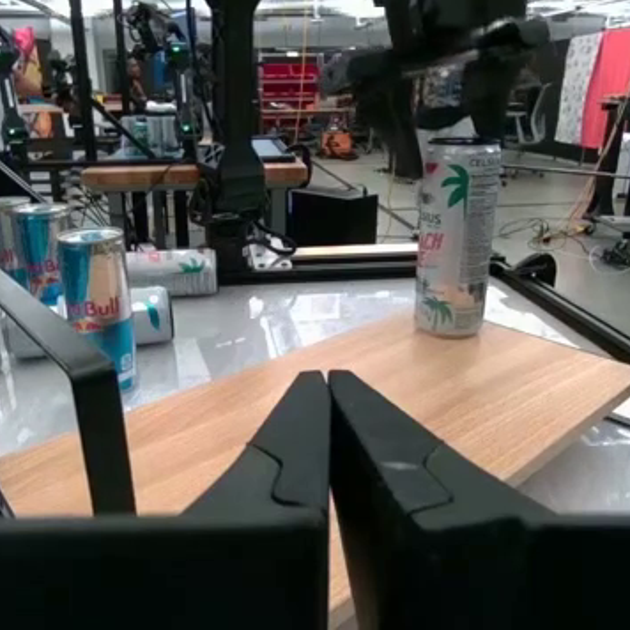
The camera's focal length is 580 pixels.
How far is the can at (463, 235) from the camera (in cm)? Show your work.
Actual size ≈ 5.3 cm
Edges: (420, 230), (490, 239)
Size in the image = √((490 - 420)² + (239 - 230)²) = 71 px
Distance from the camera = focal length · actual size / size in the image = 580 · 5.3 / 71 = 43.3 cm
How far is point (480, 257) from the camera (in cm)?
44.5
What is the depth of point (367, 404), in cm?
9.4
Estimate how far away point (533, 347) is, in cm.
43.3
